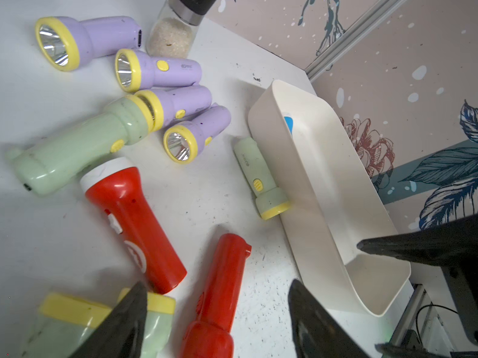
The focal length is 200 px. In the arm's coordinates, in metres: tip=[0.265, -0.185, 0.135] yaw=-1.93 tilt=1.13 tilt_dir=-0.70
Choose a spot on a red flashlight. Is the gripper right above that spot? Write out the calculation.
Red flashlight: pixel (217, 296)
Where the gripper would land: (154, 295)
Error right in the picture ≈ 0.065 m
Error up in the picture ≈ 0.001 m
Picture right, in the arm's axes = (cos(yaw), sin(yaw)) = (cos(-1.93), sin(-1.93)) = (-0.352, -0.936)
Picture up, in the arm's axes = (-sin(yaw), cos(yaw)) = (0.936, -0.352)
Move = error right × picture right + error up × picture up = 0.065 × (-0.352, -0.936) + 0.001 × (0.936, -0.352) = (-0.022, -0.061) m
New position = tip + move = (0.265, -0.185) + (-0.022, -0.061) = (0.243, -0.246) m
Length of the move = √((-0.022)² + (-0.061)²) = 0.065 m
Lined up (within 0.02 m)? 0.065 ≥ 0.02, so no
